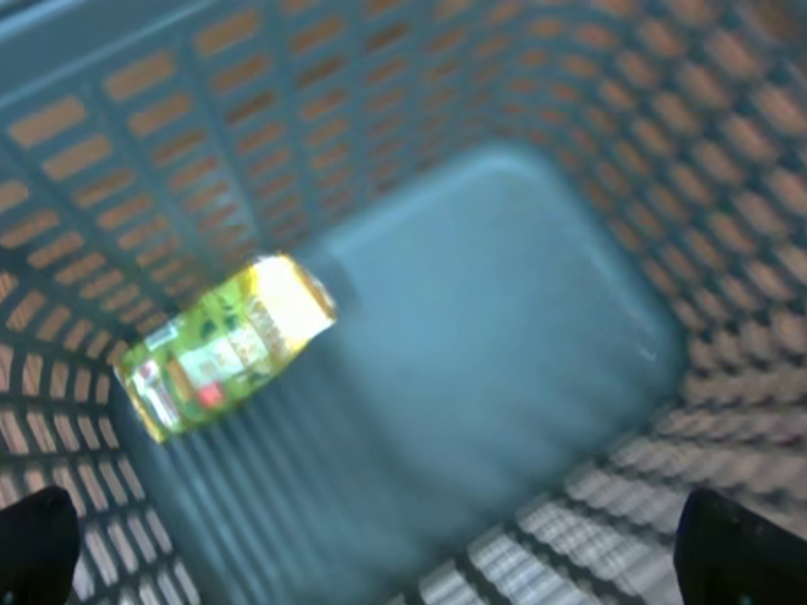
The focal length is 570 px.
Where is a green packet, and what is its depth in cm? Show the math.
Position in the image: (218, 350)
Edges: (137, 410), (315, 279)
Apparent span = sqrt((315 - 137)^2 + (410 - 279)^2) = 221 px
Real span ≈ 13.3 cm
Distance = focal length * real span / apparent span = 570 * 13.3 / 221 = 34.3 cm
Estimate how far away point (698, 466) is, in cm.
29.1
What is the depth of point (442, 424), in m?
0.386
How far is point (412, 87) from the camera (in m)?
0.303
